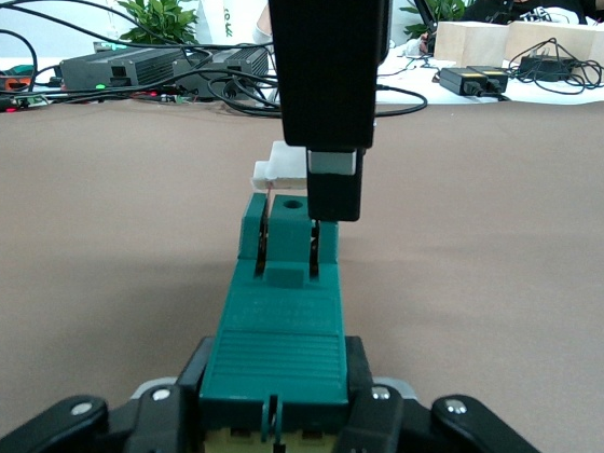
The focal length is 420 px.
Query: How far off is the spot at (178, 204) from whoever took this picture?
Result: 30.5 cm
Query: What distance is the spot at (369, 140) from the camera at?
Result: 12.4 cm
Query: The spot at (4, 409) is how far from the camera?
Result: 15.5 cm
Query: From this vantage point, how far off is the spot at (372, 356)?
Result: 17.2 cm
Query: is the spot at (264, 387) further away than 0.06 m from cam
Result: yep
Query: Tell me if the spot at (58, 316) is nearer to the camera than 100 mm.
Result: nope
